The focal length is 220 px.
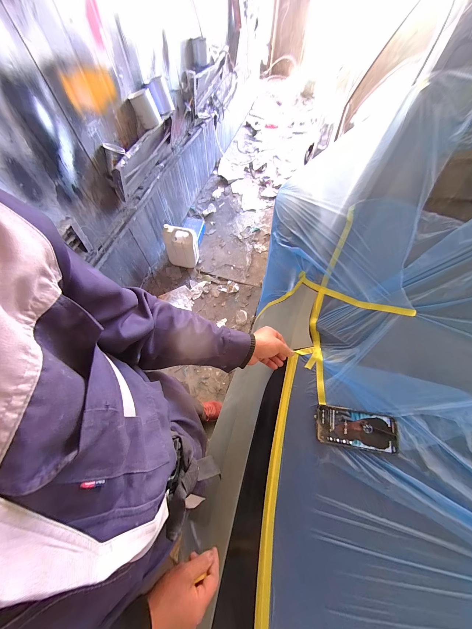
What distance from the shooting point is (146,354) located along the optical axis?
0.380m

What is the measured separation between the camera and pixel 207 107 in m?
1.826

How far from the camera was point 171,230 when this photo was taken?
5.119ft

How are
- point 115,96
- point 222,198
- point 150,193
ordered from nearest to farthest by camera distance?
point 115,96 → point 150,193 → point 222,198

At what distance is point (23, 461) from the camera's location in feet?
0.422

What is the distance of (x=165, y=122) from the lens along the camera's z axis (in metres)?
1.297

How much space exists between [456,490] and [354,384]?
9.85 inches

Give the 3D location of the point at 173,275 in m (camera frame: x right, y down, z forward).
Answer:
(-0.516, -0.325, 1.804)

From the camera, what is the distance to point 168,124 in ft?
4.405

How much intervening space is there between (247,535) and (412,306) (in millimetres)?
686

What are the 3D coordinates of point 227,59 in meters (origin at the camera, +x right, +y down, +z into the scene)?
(-0.073, -2.147, 1.836)

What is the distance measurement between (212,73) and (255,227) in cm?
116.9

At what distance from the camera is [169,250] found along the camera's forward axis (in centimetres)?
163.9

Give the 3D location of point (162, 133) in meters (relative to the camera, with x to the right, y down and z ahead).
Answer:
(-0.442, -1.089, 1.312)

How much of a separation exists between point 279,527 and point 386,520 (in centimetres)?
21.1

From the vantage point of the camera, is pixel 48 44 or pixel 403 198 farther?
pixel 48 44

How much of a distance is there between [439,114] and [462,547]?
897 mm

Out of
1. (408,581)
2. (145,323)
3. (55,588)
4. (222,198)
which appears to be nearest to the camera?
(55,588)

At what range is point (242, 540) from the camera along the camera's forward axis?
1.763ft

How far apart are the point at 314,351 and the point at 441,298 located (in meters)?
0.300

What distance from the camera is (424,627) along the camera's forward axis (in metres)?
0.385

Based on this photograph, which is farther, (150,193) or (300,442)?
(150,193)

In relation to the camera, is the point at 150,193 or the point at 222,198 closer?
the point at 150,193
